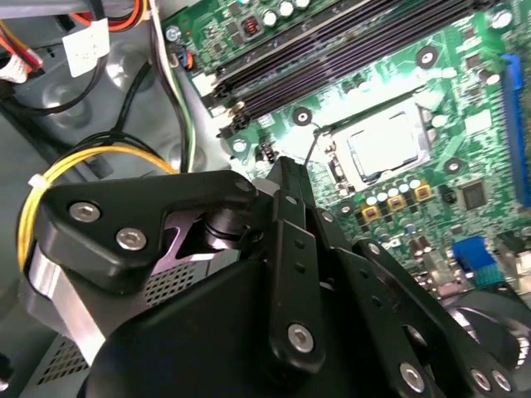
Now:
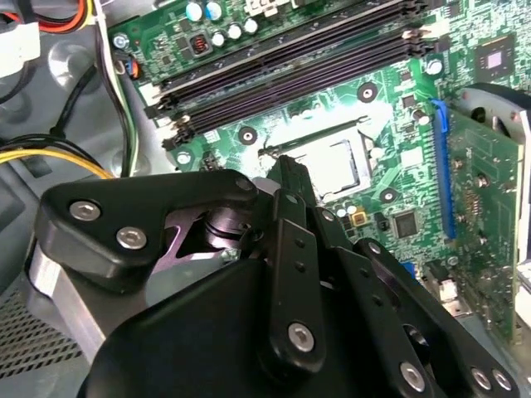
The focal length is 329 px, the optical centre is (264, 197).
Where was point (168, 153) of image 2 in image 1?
[223, 142]
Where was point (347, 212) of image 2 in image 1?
[409, 187]
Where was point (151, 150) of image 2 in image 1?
[205, 141]
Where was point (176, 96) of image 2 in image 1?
[230, 83]
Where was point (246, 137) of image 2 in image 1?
[300, 118]
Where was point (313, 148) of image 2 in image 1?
[370, 123]
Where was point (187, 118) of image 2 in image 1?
[241, 104]
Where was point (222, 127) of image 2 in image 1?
[276, 110]
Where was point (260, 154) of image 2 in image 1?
[315, 135]
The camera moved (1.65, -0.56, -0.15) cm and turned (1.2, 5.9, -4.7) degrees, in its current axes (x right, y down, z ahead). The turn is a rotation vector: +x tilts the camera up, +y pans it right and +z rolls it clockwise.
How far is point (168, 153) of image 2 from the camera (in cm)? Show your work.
In image 1: (223, 142)
Lens distortion: small
Corrected for the turn = (223, 142) rotated by (-1.2, -5.9, 4.7) degrees = (193, 144)
Disparity in x = 193 - 168 = 25 px
Pixels from centre = 193 - 264 = -71 px
Depth = (focal length * move right - pixels from centre * move ahead) / disparity = (329 * 1.65 - (-71) * (-0.15)) / 25 = (542.85 - 10.65) / 25 = 532.2 / 25 = 21.3 cm
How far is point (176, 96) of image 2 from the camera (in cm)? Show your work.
In image 1: (230, 83)
Lens distortion: small
Corrected for the turn = (230, 83) rotated by (-1.2, -5.9, 4.7) degrees = (205, 85)
Disparity in x = 205 - 176 = 29 px
Pixels from centre = 205 - 264 = -59 px
Depth = (focal length * move right - pixels from centre * move ahead) / disparity = (329 * 1.65 - (-59) * (-0.15)) / 29 = (542.85 - 8.85) / 29 = 534 / 29 = 18.4 cm
